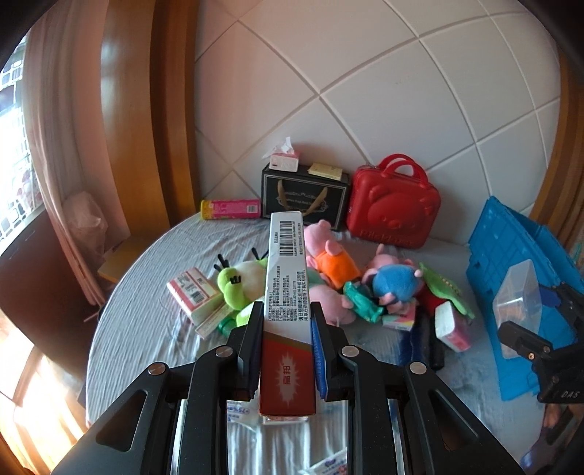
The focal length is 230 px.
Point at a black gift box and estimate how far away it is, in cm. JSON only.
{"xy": [304, 197], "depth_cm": 71.0}
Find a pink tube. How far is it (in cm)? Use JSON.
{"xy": [229, 209], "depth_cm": 74.2}
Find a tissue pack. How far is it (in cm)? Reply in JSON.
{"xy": [192, 292], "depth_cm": 46.2}
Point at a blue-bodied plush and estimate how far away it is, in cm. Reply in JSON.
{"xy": [395, 281], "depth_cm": 43.5}
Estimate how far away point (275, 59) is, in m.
0.536
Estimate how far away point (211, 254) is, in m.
0.638
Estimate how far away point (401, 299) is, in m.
0.432
